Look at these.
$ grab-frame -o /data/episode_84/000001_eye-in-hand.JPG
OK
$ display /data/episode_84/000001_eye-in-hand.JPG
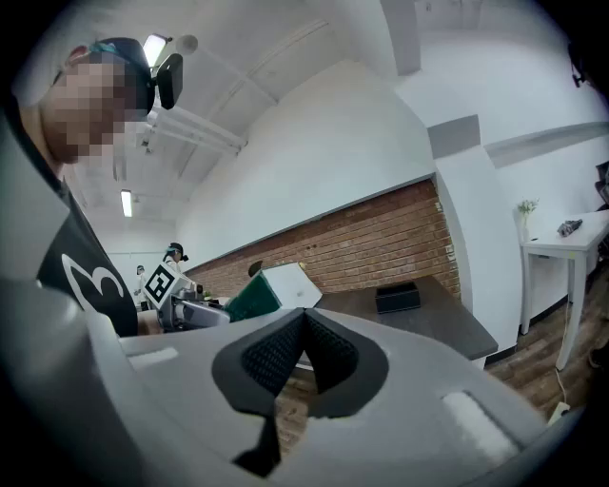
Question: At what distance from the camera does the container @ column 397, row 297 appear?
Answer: roughly 0.562 m

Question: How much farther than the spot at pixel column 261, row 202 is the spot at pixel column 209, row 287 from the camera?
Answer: roughly 1.109 m

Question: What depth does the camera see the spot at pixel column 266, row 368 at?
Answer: roughly 0.064 m

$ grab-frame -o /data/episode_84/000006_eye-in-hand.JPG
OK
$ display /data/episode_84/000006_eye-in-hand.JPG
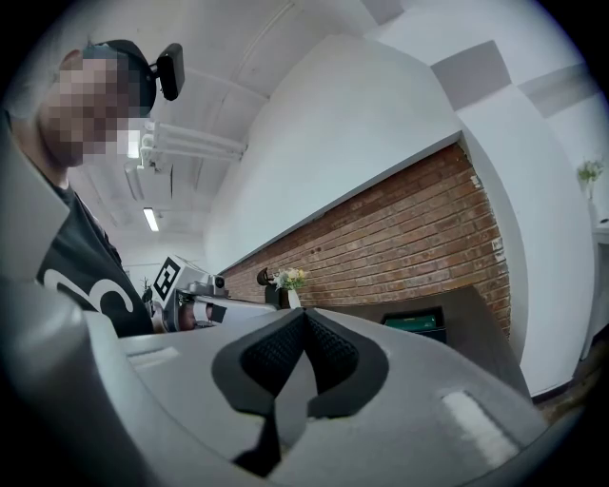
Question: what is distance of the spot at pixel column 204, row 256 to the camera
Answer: roughly 3.842 m

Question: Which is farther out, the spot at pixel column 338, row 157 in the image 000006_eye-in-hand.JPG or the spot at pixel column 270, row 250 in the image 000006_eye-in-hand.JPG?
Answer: the spot at pixel column 270, row 250 in the image 000006_eye-in-hand.JPG

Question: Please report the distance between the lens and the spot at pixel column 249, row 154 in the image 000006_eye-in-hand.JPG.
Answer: roughly 1.560 m

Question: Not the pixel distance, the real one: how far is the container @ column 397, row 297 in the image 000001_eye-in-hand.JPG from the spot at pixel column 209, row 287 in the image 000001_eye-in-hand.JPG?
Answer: roughly 3.213 m

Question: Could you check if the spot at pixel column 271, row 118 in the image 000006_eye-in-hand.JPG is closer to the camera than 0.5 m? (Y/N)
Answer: N

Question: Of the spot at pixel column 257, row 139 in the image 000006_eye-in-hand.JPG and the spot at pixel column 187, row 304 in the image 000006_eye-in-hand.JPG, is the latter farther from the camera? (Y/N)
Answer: N

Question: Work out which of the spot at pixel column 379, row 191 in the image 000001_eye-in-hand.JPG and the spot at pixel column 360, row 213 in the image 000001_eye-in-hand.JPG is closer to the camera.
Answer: the spot at pixel column 379, row 191 in the image 000001_eye-in-hand.JPG

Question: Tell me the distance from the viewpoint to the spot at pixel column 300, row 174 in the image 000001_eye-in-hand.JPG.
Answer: roughly 1.203 m

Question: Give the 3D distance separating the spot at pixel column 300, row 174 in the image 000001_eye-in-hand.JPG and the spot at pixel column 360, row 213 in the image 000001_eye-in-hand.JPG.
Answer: roughly 0.616 m

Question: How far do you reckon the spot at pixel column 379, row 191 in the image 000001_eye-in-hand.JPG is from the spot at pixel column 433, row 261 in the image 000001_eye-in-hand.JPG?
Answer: roughly 0.621 m

